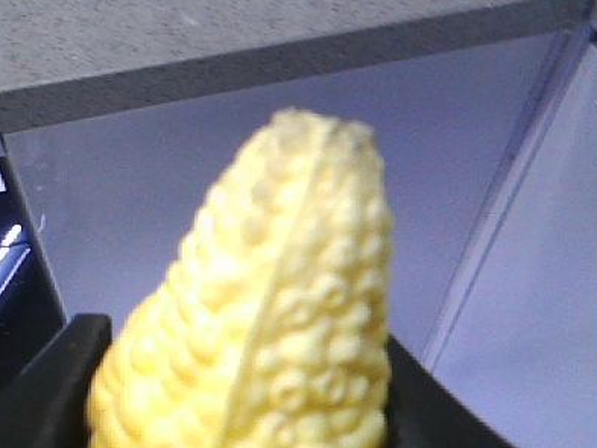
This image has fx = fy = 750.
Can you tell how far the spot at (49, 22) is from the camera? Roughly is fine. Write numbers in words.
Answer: fifty-two centimetres
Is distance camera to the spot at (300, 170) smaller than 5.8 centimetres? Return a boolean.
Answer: false
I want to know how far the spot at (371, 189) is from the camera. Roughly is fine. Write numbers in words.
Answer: nine centimetres
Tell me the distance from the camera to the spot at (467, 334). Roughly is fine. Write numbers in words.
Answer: one hundred three centimetres
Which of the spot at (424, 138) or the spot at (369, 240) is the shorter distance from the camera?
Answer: the spot at (369, 240)
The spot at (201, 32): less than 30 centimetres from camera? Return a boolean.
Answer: false
